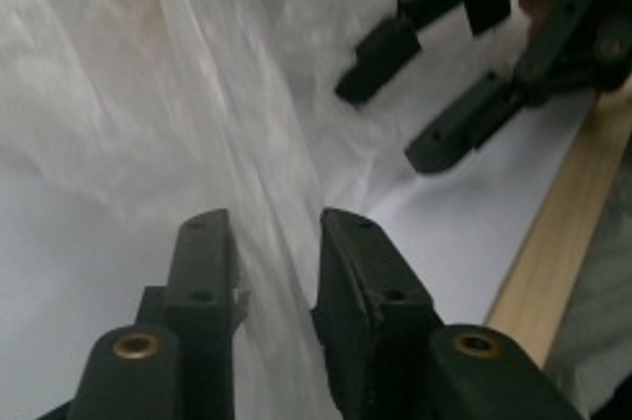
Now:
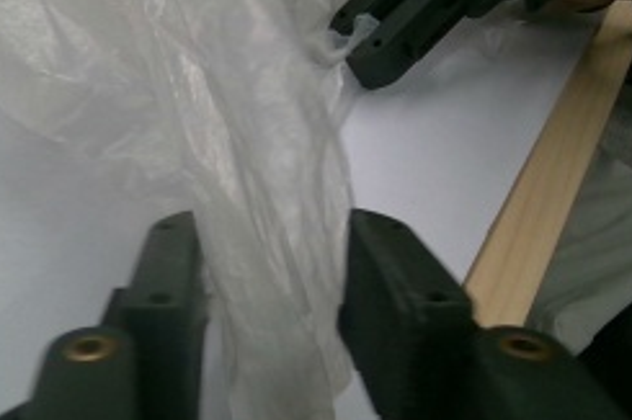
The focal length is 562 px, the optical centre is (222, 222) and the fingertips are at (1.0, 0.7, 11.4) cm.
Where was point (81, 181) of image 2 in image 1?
[117, 241]
